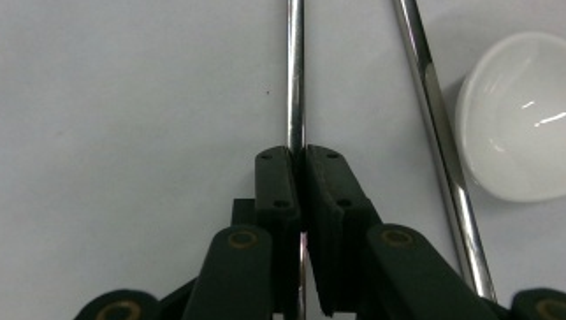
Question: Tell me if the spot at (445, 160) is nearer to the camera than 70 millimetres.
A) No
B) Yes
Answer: A) No

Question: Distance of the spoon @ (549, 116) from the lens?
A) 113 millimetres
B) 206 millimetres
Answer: A) 113 millimetres

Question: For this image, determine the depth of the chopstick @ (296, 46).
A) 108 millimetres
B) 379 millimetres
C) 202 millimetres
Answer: A) 108 millimetres

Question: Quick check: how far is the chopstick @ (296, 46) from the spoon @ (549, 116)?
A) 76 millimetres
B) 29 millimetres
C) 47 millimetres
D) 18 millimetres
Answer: A) 76 millimetres

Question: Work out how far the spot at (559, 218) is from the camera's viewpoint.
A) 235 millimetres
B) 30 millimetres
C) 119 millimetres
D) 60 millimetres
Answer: C) 119 millimetres

